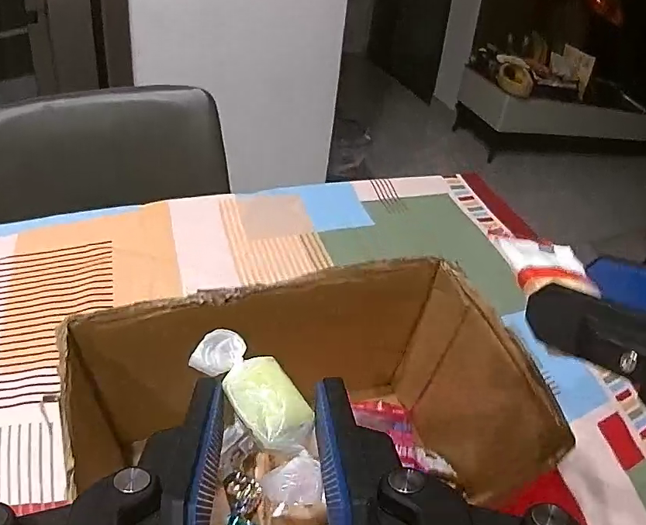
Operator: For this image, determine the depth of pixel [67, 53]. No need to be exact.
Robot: About 117 cm.
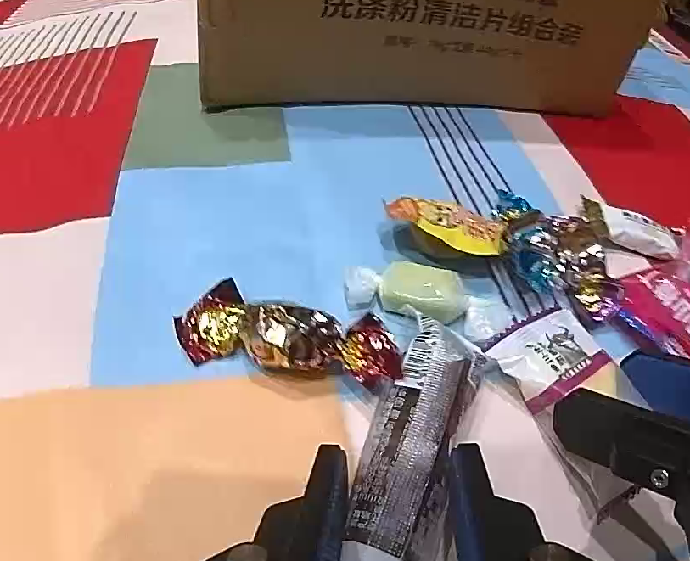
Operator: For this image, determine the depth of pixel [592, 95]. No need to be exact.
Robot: About 26 cm.
